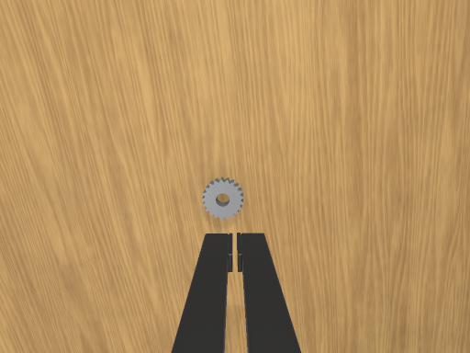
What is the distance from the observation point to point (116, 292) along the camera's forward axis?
243mm

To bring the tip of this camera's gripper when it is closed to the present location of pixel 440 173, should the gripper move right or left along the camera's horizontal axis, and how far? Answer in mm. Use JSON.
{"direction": "right", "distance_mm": 187}

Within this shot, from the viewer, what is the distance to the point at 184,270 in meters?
0.235

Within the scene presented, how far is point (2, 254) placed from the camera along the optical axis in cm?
23.7

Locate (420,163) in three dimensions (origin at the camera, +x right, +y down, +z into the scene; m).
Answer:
(0.168, -0.012, 0.206)

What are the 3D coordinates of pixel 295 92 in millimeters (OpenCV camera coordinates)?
(52, -72, 196)

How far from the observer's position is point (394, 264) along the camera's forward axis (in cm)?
22.8

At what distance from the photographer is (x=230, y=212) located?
0.209 metres

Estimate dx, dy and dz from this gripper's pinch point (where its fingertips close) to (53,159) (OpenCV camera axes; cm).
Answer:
(-17.0, -5.3, 8.1)

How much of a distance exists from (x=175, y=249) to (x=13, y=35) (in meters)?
0.234

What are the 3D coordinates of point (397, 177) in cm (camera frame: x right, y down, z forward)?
(14.9, 0.0, 20.9)

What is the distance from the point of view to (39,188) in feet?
0.723

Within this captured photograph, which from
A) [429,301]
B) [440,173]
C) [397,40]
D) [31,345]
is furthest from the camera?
[31,345]

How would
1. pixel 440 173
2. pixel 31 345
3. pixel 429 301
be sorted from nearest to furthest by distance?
pixel 440 173 → pixel 429 301 → pixel 31 345

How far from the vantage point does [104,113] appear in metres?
0.204

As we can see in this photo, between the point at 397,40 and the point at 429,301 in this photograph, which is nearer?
the point at 397,40

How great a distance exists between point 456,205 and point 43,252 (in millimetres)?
409

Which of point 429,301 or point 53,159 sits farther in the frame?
point 429,301

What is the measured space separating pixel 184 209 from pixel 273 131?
0.111m

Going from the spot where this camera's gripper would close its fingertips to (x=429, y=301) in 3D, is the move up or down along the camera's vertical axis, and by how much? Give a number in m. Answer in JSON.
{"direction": "down", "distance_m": 0.091}

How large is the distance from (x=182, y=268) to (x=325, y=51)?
0.240 metres

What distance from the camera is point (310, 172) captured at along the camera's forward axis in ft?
0.690

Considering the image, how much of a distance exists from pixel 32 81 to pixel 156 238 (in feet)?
0.582

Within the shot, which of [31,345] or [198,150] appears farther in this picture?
[31,345]

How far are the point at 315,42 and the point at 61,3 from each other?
0.689ft

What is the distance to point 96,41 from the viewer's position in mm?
192

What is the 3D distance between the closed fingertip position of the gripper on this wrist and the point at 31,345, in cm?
30.9
